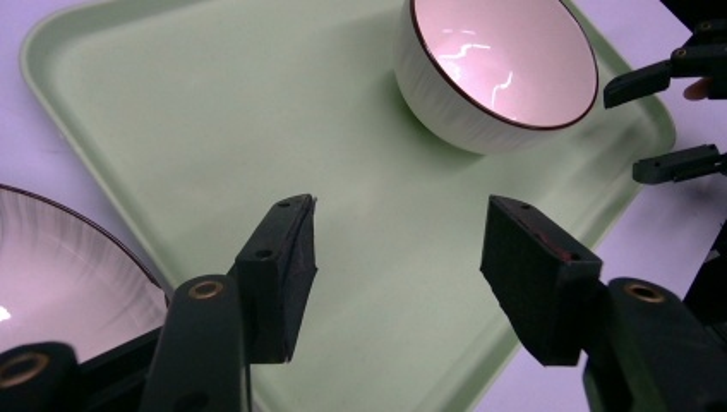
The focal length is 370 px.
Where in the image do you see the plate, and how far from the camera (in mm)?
(59, 265), 139 mm

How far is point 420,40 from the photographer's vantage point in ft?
0.56

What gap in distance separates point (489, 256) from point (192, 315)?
7.5 centimetres

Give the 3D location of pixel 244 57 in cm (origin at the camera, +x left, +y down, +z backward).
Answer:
(6.8, -8.4, -21.0)

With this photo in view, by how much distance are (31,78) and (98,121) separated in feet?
0.09

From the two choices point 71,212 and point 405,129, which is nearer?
point 71,212

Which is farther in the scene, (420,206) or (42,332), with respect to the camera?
(420,206)

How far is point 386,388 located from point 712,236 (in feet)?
1.00

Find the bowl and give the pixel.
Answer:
[501, 59]

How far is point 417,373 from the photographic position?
0.593ft

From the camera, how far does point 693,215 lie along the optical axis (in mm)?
300

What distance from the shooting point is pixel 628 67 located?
312 millimetres

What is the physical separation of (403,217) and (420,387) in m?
0.09

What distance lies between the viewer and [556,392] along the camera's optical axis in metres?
0.20

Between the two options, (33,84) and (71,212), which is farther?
(33,84)

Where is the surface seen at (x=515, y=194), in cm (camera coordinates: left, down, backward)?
(-9.9, -0.8, -24.3)

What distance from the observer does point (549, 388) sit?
0.20 m

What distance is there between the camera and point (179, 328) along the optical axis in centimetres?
6.0

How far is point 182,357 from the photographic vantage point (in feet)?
0.18
